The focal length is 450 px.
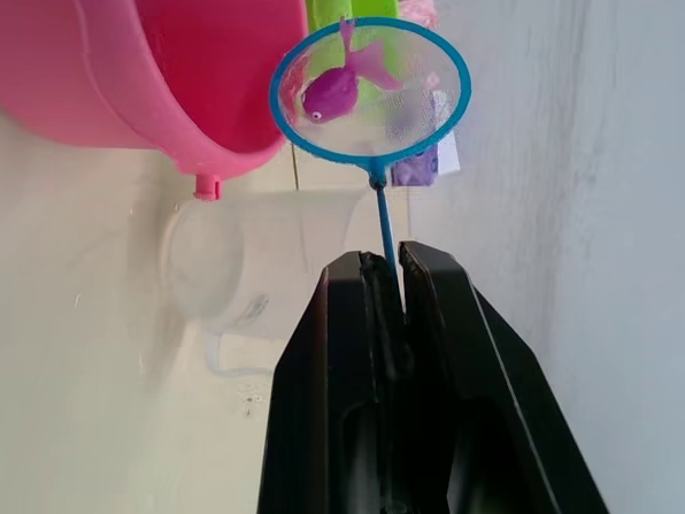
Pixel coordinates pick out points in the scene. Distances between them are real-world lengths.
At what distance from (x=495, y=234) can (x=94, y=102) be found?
68.3 centimetres

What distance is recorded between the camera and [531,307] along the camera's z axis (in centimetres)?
75.7

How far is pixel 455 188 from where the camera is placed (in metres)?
0.685

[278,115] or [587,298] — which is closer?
[278,115]

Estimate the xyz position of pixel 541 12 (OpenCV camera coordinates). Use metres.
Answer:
(0.270, -0.332, 0.599)

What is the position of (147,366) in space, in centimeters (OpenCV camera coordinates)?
(-10.0, 5.6, 23.2)

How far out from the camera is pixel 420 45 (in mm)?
167

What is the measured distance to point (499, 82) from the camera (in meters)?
0.649

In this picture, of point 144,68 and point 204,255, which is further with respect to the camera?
point 204,255

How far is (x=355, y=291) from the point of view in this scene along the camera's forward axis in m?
0.072

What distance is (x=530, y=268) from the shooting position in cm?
73.4

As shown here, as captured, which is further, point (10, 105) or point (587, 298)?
point (587, 298)

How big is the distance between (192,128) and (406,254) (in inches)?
3.43

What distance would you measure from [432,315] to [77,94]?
120 mm

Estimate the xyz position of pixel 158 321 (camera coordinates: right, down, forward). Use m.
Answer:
(-0.096, 0.033, 0.236)

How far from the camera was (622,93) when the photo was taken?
60.1 cm

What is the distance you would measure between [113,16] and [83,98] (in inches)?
1.27

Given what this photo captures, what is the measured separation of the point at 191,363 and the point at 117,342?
54 mm

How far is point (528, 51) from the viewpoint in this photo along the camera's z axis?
622 millimetres

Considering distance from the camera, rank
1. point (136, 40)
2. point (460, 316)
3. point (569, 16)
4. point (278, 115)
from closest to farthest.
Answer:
1. point (460, 316)
2. point (136, 40)
3. point (278, 115)
4. point (569, 16)

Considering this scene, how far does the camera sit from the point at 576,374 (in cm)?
76.6

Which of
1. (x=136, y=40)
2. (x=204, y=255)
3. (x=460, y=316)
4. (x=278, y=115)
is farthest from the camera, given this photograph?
(x=204, y=255)

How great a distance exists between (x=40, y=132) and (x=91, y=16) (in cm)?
6.8
